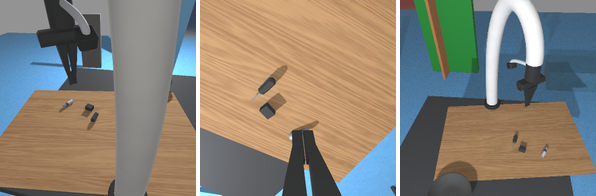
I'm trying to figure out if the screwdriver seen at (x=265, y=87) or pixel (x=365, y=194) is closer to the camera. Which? screwdriver seen at (x=265, y=87)
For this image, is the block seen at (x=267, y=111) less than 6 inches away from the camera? Nope.
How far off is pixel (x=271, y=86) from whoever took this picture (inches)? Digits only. 12.5
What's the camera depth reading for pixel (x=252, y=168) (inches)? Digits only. 17.4
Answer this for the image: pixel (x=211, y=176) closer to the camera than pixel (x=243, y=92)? Nope.
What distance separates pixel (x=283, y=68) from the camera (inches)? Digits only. 12.5
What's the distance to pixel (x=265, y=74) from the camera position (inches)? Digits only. 12.7
